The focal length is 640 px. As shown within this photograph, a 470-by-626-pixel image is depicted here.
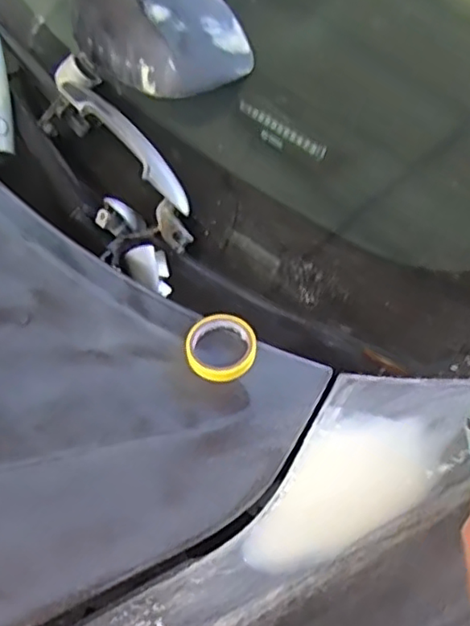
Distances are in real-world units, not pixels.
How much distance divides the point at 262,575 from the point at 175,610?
2.19 inches

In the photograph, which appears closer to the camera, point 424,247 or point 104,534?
point 104,534

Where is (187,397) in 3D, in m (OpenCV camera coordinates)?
(-0.031, 0.056, 0.426)

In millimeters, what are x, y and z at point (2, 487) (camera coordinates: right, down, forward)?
(-142, 107, 391)

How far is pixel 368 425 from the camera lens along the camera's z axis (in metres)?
0.421

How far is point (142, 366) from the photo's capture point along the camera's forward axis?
0.442 metres

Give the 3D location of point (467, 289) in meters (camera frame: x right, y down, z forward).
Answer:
(0.168, -0.017, 0.467)

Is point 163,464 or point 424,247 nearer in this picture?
point 163,464

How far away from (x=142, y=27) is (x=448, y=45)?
34.6 centimetres

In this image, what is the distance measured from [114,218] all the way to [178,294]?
0.084 meters

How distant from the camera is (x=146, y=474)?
1.313 ft

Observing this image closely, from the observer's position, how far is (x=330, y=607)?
41.3cm

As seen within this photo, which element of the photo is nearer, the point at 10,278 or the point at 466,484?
the point at 466,484

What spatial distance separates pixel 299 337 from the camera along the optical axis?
0.505 metres

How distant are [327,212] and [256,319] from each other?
0.104m

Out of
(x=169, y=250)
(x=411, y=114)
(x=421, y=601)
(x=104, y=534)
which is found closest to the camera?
(x=104, y=534)

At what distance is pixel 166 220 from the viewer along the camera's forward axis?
1.754ft

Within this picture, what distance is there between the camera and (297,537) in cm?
39.8

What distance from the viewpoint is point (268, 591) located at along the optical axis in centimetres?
39.2

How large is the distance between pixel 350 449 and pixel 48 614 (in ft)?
0.672

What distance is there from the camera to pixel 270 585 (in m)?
0.392

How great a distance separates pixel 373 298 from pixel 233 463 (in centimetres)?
17.1

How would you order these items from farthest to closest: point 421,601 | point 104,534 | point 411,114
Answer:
point 411,114
point 421,601
point 104,534
